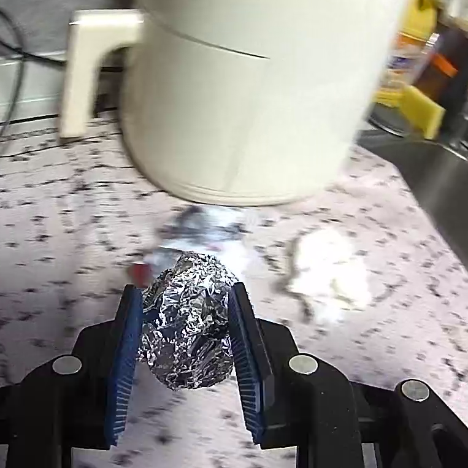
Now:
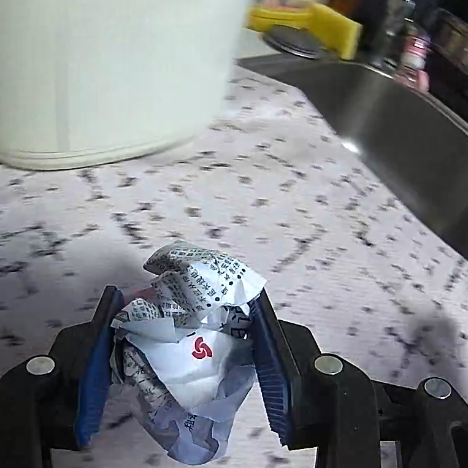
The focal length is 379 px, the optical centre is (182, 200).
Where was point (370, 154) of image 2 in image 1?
[441, 226]
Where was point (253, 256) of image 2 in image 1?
[354, 292]
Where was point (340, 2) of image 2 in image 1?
[426, 83]
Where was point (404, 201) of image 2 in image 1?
[466, 267]
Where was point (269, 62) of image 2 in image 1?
[367, 137]
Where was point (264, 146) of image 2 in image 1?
[365, 209]
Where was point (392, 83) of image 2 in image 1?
[465, 164]
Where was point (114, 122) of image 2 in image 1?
[268, 176]
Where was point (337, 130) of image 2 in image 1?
[419, 202]
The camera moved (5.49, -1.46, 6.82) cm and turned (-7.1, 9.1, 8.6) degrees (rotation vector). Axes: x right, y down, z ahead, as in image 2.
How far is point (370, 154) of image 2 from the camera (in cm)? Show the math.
Match in image 1: (441, 226)
Lens distortion: too large to triangulate
Estimated depth ≈ 56.6 cm
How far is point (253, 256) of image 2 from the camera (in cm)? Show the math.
Match in image 1: (354, 292)
Lens distortion: too large to triangulate
Estimated depth ≈ 22.5 cm
